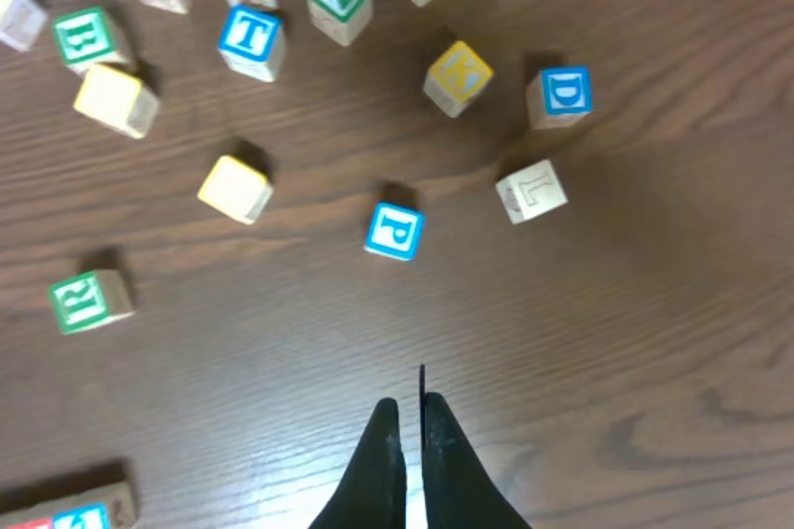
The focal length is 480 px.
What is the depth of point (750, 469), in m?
0.342
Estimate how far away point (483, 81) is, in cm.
30.4
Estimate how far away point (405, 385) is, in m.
0.324
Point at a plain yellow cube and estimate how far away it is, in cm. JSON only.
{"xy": [235, 191], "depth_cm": 29.0}
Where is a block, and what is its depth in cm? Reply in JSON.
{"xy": [458, 80], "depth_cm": 30.4}
